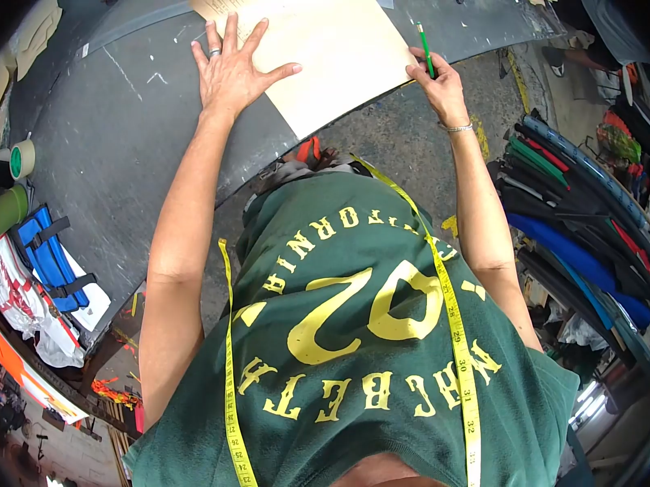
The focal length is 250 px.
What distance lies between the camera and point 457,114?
311 millimetres

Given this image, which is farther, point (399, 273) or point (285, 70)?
point (285, 70)

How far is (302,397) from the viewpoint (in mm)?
148

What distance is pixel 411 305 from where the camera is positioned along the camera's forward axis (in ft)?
0.662

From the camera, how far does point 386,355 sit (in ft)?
0.504

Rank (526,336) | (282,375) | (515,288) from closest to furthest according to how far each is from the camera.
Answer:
(282,375) → (526,336) → (515,288)

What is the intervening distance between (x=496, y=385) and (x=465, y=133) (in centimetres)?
34.0

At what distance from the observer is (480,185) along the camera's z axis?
31.2 centimetres

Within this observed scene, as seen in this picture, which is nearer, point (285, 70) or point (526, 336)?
point (526, 336)

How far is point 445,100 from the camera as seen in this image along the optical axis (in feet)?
1.015

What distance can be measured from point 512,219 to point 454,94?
78.78 inches

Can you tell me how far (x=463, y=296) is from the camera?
0.656 ft

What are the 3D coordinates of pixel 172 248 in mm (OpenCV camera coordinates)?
(-178, 4, 253)

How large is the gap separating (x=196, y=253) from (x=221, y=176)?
15.9 centimetres

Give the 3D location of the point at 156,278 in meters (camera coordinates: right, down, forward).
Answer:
(-0.196, 0.038, 0.240)

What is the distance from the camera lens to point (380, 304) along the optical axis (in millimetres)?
230

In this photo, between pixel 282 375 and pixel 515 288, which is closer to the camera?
pixel 282 375

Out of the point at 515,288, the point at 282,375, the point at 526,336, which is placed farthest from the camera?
the point at 515,288

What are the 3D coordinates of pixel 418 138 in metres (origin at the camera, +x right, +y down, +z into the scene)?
(0.542, -0.615, 1.292)

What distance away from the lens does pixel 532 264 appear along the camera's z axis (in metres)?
1.802

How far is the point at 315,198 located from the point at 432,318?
188 mm

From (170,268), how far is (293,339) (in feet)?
0.561

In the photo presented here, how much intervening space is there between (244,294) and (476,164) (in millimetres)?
373
